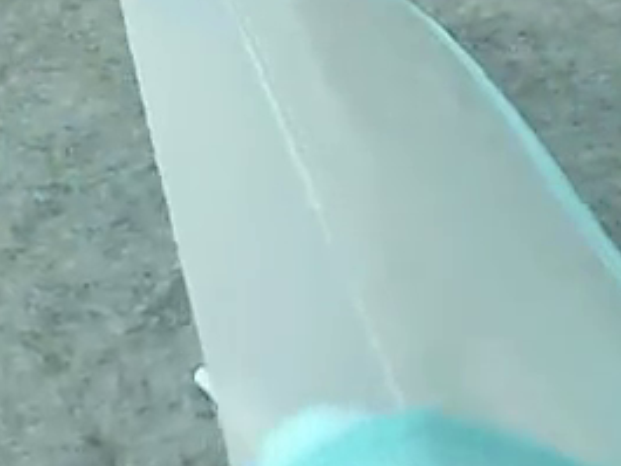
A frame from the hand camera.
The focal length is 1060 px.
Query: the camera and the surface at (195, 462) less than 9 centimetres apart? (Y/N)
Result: N
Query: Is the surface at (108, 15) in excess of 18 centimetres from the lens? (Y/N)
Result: Y
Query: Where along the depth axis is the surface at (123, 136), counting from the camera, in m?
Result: 0.295 metres
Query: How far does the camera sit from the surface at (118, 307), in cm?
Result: 26.0 centimetres
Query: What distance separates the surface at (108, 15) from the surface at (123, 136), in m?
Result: 0.050 metres
